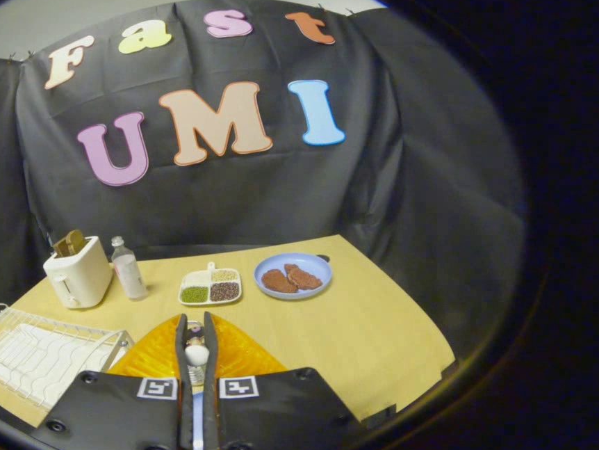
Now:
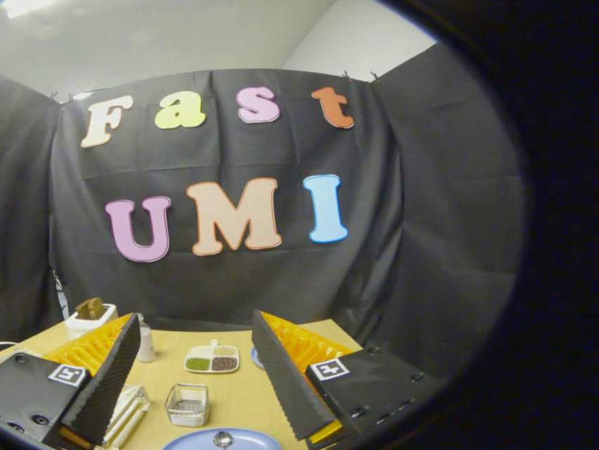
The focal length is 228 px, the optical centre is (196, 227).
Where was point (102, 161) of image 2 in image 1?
[68, 94]
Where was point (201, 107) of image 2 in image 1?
[166, 29]
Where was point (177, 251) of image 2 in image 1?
[158, 166]
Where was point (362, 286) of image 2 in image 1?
[367, 198]
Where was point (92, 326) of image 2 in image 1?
[71, 262]
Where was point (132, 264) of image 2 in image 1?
[113, 190]
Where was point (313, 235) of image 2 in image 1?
[307, 137]
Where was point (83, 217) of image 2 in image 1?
[56, 152]
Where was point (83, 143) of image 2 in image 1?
[46, 86]
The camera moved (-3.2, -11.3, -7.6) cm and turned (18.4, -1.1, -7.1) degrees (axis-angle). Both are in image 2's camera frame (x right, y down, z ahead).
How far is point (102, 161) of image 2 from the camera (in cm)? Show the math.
In image 1: (68, 94)
Lens distortion: too large to triangulate
Depth by eye ~ 103.8 cm
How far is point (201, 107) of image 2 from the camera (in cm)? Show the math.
In image 1: (166, 29)
Lens distortion: too large to triangulate
Depth by eye ~ 97.4 cm
